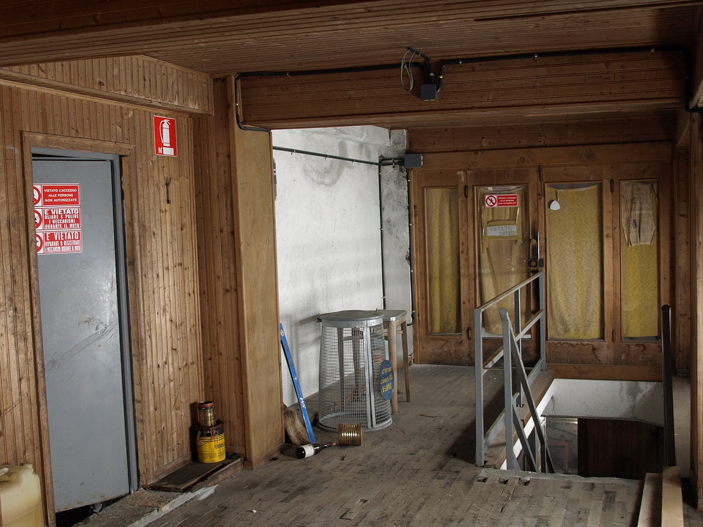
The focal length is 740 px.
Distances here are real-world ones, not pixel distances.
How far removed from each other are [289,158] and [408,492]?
3.07 metres

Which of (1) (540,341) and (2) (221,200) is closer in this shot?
(2) (221,200)

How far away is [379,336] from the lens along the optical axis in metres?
5.97

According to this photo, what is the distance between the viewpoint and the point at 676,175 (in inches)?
288

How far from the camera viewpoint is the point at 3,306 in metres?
3.56

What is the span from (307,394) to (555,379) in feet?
8.97

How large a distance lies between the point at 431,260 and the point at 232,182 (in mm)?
3776

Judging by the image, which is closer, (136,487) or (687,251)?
(136,487)

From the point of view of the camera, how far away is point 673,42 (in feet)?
14.0

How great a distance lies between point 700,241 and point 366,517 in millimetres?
2487

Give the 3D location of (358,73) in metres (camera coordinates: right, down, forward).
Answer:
(0.04, -1.22, 4.73)

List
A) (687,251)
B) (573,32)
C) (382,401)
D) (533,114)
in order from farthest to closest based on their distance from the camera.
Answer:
1. (687,251)
2. (382,401)
3. (533,114)
4. (573,32)

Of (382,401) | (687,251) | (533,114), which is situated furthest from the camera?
(687,251)

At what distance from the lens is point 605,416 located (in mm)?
7618

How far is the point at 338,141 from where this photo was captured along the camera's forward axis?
733 centimetres

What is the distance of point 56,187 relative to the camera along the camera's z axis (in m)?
3.98

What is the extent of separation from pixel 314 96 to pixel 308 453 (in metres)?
2.52

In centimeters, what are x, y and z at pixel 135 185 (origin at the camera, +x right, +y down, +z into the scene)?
(-132, -48, 447)

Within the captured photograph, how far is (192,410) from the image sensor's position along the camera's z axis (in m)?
5.09

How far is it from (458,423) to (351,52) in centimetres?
325

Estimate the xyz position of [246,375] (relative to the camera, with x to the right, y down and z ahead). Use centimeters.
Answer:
(-73, 77, 507)

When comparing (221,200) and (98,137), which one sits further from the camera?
(221,200)

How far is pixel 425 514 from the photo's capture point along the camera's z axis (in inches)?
170
